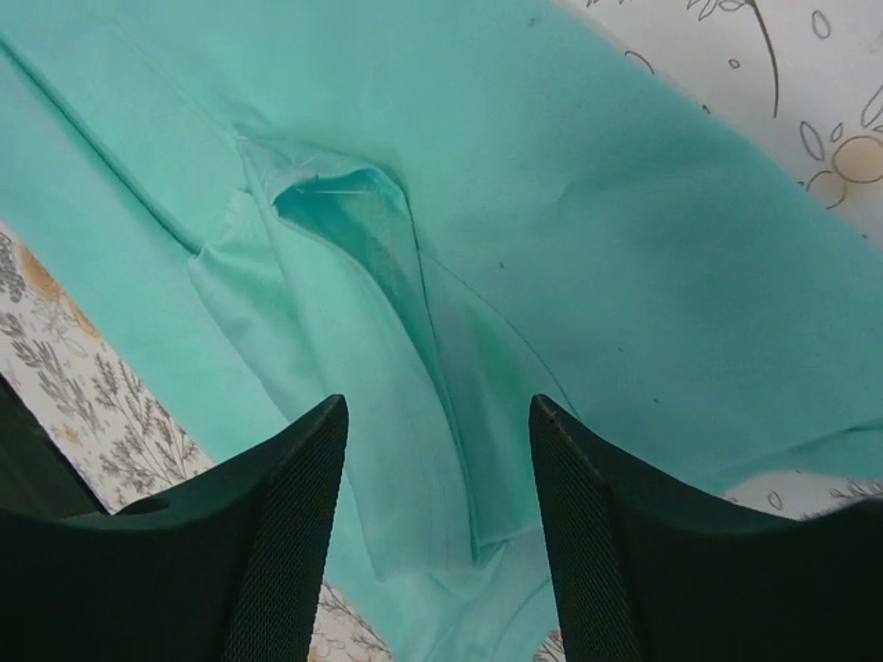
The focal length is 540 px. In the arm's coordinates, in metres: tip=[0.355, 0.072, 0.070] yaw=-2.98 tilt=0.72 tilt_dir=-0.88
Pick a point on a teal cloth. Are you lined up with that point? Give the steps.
Teal cloth: pixel (433, 213)
Spot straight below the gripper: (495, 356)
Offset right in the image ~ -0.025 m
Offset up in the image ~ 0.049 m
Image right, in the arm's axes = (cos(yaw), sin(yaw)) = (cos(-2.98), sin(-2.98)) = (-0.987, -0.161)
Image up, in the arm's axes = (-sin(yaw), cos(yaw)) = (0.161, -0.987)
Move = offset right * image right + offset up * image up = -0.025 * (-0.987, -0.161) + 0.049 * (0.161, -0.987) = (0.033, -0.044) m
Target = tip + move = (0.355, 0.072) + (0.033, -0.044) = (0.388, 0.028) m
Length of the move = sqrt(0.033**2 + (-0.044)**2) = 0.055 m
Lined up (within 0.02 m)? 0.055 >= 0.02, so no
